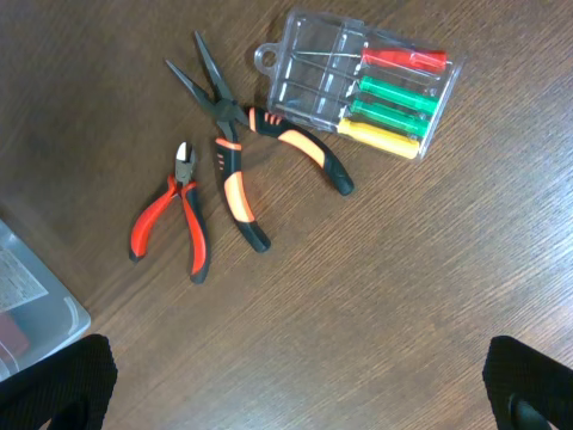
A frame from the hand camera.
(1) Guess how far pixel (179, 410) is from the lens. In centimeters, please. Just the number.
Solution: 36
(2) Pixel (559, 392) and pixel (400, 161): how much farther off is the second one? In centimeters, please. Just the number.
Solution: 20
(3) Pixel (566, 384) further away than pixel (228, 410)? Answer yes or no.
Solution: no
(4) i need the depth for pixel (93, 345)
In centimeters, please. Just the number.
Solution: 9
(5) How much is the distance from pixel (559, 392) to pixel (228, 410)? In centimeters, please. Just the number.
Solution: 33
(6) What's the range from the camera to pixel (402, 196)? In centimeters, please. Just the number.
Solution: 28
